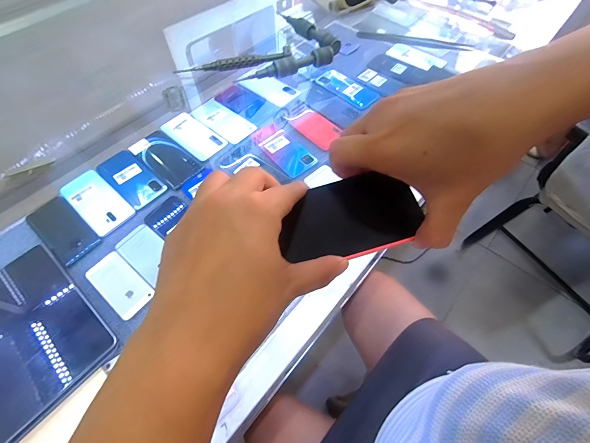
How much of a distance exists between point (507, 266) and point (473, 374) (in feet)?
3.93

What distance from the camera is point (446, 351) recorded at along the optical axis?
0.50m

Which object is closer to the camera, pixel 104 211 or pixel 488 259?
pixel 104 211

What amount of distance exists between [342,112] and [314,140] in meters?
0.11

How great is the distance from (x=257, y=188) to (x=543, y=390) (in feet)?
0.72

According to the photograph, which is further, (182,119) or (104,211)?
(182,119)

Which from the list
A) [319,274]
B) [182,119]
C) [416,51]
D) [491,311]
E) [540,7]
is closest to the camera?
[319,274]

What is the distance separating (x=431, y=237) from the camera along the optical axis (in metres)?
0.18

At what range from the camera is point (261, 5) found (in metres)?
1.52

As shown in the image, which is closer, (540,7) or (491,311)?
(540,7)

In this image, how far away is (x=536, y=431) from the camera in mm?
162

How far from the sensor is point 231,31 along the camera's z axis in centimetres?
159.7

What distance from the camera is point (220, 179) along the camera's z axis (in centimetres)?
18.0

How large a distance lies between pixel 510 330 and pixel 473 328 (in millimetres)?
118

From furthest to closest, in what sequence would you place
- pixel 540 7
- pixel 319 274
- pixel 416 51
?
pixel 416 51 > pixel 540 7 > pixel 319 274

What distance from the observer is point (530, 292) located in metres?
1.11

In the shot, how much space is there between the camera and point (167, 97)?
295 mm

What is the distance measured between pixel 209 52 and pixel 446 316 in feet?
5.83

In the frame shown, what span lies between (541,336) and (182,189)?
1.29m

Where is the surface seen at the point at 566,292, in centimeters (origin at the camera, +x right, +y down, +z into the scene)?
(104.3, 27.1, 109.6)

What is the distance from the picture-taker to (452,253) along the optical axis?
1.17m

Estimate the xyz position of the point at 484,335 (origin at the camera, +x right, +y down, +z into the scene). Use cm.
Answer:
(71.0, 42.4, 107.0)

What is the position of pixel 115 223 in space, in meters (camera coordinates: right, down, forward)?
(-0.336, 0.003, 0.533)
